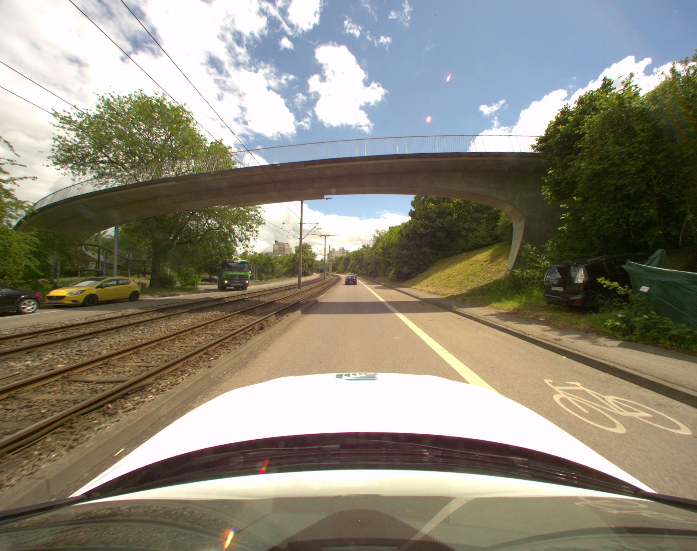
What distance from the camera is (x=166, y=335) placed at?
7.10 m

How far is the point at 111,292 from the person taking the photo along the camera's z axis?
14.1 m

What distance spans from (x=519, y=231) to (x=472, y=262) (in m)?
7.59

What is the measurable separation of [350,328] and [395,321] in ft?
5.86

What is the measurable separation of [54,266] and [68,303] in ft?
21.3

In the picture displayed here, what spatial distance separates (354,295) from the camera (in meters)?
20.2

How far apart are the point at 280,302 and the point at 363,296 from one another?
6.39m

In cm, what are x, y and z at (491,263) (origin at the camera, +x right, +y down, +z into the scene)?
(1153, -86, 2173)

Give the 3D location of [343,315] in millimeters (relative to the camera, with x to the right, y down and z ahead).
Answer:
(-380, 1594, 10243)

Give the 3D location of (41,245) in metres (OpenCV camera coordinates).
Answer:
(-18.22, -1.64, 15.25)

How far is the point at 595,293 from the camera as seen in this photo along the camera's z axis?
24.8 feet

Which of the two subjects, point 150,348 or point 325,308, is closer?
point 150,348

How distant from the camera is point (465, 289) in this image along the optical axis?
16848 mm

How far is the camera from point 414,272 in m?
31.0

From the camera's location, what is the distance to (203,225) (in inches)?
1024

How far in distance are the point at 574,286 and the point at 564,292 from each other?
1.42 ft

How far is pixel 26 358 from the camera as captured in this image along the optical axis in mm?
4975

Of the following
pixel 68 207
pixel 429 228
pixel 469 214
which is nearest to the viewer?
pixel 68 207

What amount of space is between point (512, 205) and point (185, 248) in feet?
97.5

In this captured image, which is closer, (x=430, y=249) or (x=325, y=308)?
(x=325, y=308)

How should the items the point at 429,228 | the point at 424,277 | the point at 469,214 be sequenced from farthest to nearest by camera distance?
the point at 469,214, the point at 429,228, the point at 424,277

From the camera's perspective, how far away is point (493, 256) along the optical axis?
22856mm

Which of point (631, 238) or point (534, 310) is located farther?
point (631, 238)
